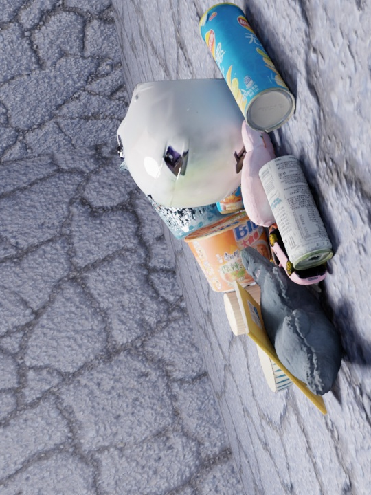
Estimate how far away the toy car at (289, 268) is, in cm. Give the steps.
Opposite edges: (268, 234), (325, 278)
Physical span across the line of sight ≈ 10.2 cm
Span in pixels = √((325 - 268)² + (278 - 234)²) = 72 px
Focal length ≈ 630 px
Distance from the camera = focal length × physical span / span in pixels = 630 × 10.2 / 72 = 89.2 cm
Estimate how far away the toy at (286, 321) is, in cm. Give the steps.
Opposite edges: (248, 246), (329, 391)
Physical span across the line of sight ≈ 23.5 cm
Span in pixels = √((329 - 248)² + (391 - 246)²) = 166 px
Distance from the camera = focal length × physical span / span in pixels = 630 × 23.5 / 166 = 89.2 cm
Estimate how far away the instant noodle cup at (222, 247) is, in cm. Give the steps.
Opposite edges: (195, 260), (264, 228)
Physical span across the line of sight ≈ 13.8 cm
Span in pixels = √((264 - 195)² + (260 - 228)²) = 76 px
Distance from the camera = focal length × physical span / span in pixels = 630 × 13.8 / 76 = 114.4 cm
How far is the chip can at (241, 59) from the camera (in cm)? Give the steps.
Opposite edges: (208, 8), (280, 127)
Physical span across the line of sight ≈ 19.2 cm
Span in pixels = √((280 - 208)² + (127 - 8)²) = 139 px
Distance from the camera = focal length × physical span / span in pixels = 630 × 19.2 / 139 = 87.0 cm
